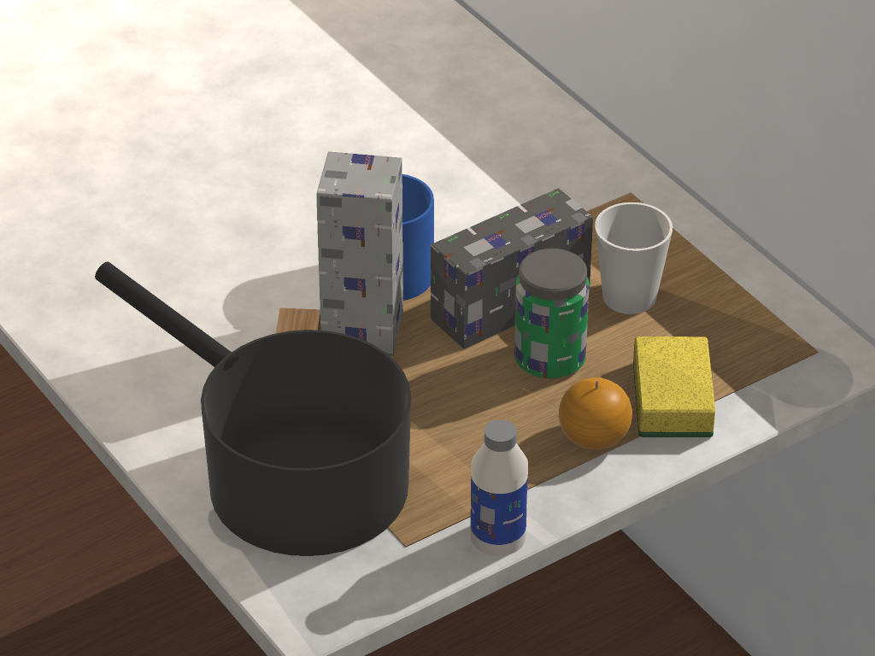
I'm trying to figure out if the spot at pixel (82, 500) or the box at (361, 247) is closer to the camera. Which?
Options: the box at (361, 247) | the spot at pixel (82, 500)
the box at (361, 247)

For this image, is the bottle at (499, 492) less than 6 m away from the camera?
Options: No | Yes
Yes

Which sits in front relative to the camera, the spot at pixel (517, 584) or the spot at pixel (647, 238)?
Options: the spot at pixel (647, 238) | the spot at pixel (517, 584)
the spot at pixel (647, 238)

What depth does the camera see the jar at (551, 313) at?
Options: 1.93 m | 2.81 m
2.81 m

From where this photo was taken, how far away is the spot at pixel (410, 230)?
Options: 1.76 m | 2.91 m | 4.81 m | 1.07 m
2.91 m

Not the pixel distance, the real one: how far is the jar at (551, 313) from the bottle at (499, 492)?
Options: 0.14 m | 0.25 m
0.25 m

Measure the box at (361, 247) to the spot at pixel (375, 256), straight line.
0.02 m

